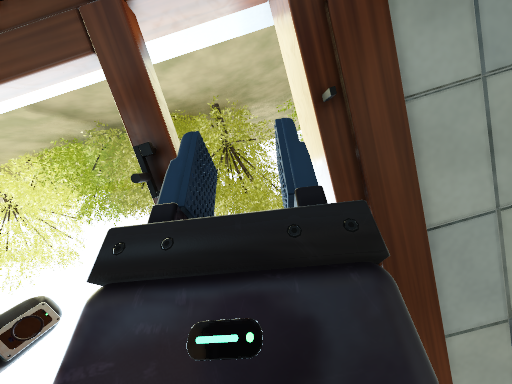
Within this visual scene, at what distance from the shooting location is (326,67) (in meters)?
0.266

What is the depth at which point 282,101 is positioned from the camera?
5.655m

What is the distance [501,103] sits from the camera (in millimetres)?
284

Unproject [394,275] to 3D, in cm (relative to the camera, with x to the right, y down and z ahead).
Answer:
(21.4, 12.9, 30.3)

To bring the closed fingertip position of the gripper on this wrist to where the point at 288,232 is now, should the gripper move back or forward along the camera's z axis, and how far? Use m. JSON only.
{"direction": "back", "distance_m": 0.065}

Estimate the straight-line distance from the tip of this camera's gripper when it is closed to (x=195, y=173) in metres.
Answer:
0.039

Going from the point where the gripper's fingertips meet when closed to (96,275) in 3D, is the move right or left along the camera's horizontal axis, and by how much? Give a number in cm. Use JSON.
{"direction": "left", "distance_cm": 4.3}

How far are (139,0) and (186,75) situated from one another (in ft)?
9.626

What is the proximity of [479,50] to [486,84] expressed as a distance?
0.048 meters

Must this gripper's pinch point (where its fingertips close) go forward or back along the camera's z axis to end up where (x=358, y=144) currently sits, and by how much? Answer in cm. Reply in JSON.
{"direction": "forward", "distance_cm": 14.5}

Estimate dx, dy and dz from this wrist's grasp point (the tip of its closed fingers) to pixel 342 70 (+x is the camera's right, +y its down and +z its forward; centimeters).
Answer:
(12.3, -13.2, 13.0)

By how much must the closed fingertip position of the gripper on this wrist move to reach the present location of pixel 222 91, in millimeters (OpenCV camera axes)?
(-616, -1846, 3531)

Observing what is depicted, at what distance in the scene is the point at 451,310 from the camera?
1.098ft

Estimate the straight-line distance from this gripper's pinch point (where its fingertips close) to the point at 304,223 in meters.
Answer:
0.078

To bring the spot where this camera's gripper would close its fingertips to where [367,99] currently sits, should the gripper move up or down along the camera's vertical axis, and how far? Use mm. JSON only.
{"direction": "up", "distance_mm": 96}

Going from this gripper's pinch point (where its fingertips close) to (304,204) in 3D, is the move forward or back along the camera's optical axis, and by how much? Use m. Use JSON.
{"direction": "back", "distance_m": 0.054}

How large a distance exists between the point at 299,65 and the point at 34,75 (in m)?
0.361

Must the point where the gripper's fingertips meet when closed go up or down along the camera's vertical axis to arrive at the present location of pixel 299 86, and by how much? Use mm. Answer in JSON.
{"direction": "up", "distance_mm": 137}

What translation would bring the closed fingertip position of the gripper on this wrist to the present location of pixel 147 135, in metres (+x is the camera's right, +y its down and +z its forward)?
(-0.141, -0.050, 0.143)

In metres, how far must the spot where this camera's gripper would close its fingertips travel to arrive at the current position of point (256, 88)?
4.426
